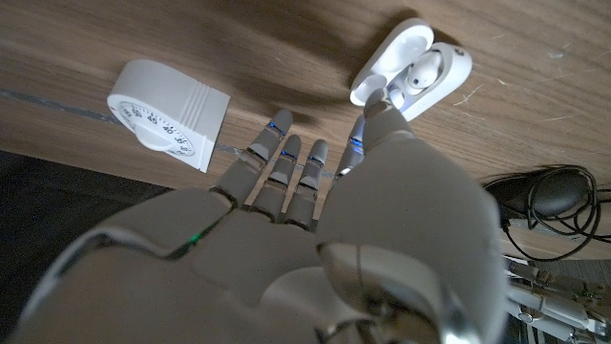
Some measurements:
Operator: Suppose you stand behind the camera facing the same way. Which shoulder, right or left, is the white round timer dial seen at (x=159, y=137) closer to?
Robot: left
Operator: If a line-scan sensor read this frame column by column starting from the right edge, which would it capture first, the white round timer dial or the white earbud seen at (x=425, y=70)?
Robot: the white earbud
Operator: If you spun the picture half a turn, which of the white earbud seen at (x=425, y=70) or the white round timer dial would sit higher in the frame?
Robot: the white round timer dial
Operator: If the white earbud seen at (x=425, y=70) were put where the white round timer dial is and the white round timer dial where the white earbud seen at (x=425, y=70) is, would the white round timer dial be moving away from the camera?
Robot: no
Operator: A slot cut to match the width of the white round timer dial is used for the white earbud seen at (x=425, y=70). Is the slot too narrow or too wide for it?
Robot: too wide
Operator: If the robot must push one through a tight opening, which is the riskier choice, the white round timer dial or the white earbud seen at (x=425, y=70)?
Robot: the white round timer dial
